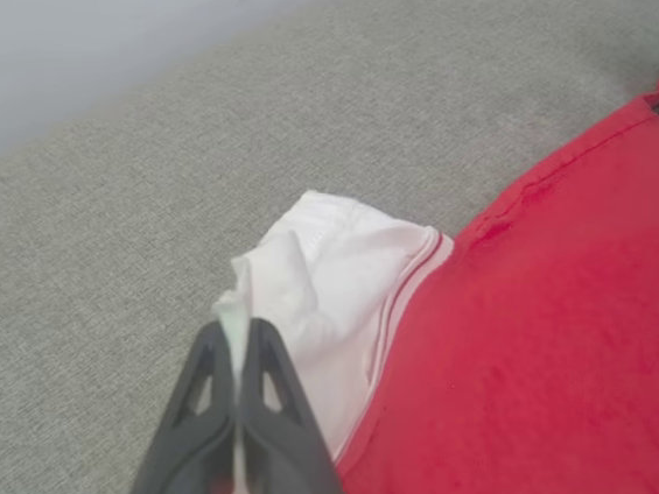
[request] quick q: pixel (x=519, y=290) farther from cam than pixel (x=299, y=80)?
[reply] no
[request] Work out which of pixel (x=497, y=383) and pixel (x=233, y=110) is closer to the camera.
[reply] pixel (x=497, y=383)
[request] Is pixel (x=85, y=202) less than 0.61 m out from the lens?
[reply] yes
